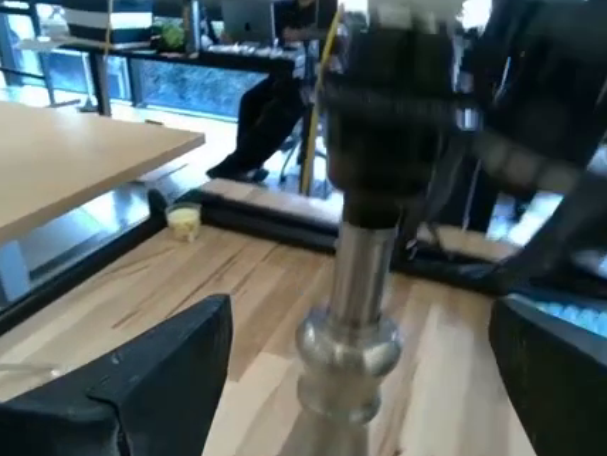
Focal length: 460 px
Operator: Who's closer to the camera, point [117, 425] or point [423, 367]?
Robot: point [117, 425]
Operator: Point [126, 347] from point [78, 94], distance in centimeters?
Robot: 361.2 centimetres
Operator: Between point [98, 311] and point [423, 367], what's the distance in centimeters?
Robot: 39.9 centimetres
